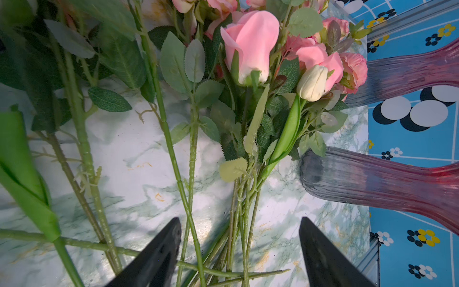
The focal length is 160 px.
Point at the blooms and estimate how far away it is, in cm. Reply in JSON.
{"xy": [251, 46], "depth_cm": 15.3}
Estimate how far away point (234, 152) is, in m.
0.208
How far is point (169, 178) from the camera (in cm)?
19.6
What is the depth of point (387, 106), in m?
0.589
